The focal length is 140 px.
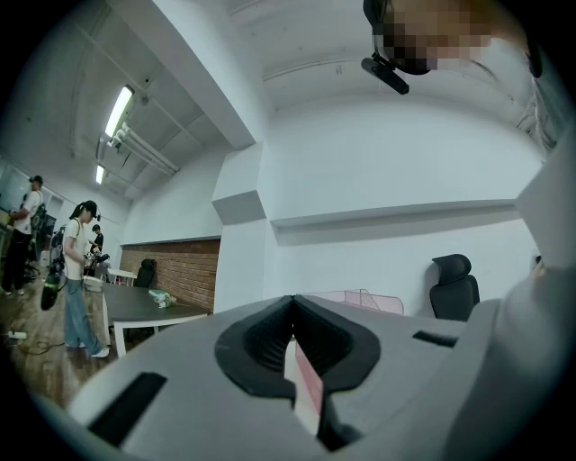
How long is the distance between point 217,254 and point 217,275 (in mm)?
392

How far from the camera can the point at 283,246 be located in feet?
3.315

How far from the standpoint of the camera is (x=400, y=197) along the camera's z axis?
0.687 m

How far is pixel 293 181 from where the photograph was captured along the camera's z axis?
987mm

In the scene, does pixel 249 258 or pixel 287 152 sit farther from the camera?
pixel 287 152

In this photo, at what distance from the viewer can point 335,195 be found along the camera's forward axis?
838 mm

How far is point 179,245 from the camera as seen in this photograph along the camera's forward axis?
1.519 meters

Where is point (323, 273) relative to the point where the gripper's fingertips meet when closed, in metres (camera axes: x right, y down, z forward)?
(0.220, 0.245, 0.747)

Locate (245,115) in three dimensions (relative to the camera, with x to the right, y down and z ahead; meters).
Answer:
(-0.349, -0.901, 0.874)

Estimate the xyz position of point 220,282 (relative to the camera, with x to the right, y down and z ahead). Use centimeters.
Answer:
(-49.0, 39.1, 88.3)

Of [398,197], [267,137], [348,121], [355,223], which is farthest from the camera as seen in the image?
[267,137]

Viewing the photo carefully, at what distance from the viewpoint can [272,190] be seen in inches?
40.05

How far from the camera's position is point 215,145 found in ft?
6.057

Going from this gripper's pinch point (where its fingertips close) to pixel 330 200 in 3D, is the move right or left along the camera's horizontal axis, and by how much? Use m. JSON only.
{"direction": "right", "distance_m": 0.260}

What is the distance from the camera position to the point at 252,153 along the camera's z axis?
995 millimetres

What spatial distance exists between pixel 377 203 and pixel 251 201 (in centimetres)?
79.7

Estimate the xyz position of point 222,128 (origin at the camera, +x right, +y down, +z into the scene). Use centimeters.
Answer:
(-53.0, -80.3, 88.1)

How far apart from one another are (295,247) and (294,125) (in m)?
1.272

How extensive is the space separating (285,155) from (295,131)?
0.369m

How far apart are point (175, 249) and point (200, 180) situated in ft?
3.317

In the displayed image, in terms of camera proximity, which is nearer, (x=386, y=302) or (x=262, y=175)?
(x=386, y=302)

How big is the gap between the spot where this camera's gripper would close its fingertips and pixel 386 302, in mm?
396

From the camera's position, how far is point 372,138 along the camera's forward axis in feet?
2.948

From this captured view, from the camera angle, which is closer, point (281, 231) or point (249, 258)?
point (249, 258)

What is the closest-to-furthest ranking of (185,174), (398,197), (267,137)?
1. (398,197)
2. (267,137)
3. (185,174)

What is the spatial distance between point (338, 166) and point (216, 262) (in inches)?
53.91

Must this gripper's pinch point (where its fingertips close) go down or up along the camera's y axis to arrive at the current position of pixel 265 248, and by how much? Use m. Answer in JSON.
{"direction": "down", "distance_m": 0.073}
